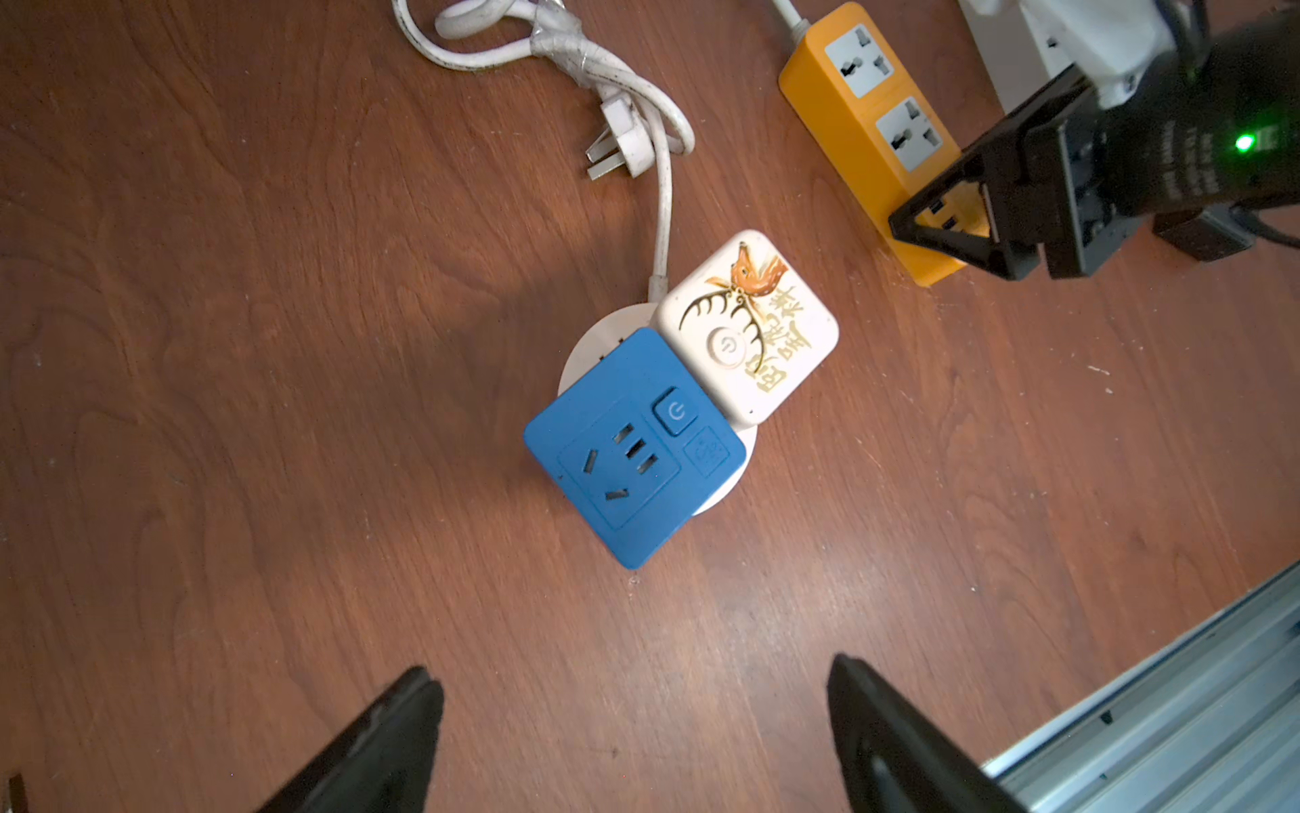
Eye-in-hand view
### Determine whether the cream cube plug at pixel x=749, y=326 is narrower than 3 in.
yes

### how far away is the cream cube plug at pixel x=749, y=326 from the camera in this shot
6.6 in

### Can you measure the cream cube plug at pixel x=749, y=326 to the blue cube plug at pixel x=633, y=450?
2.4 in

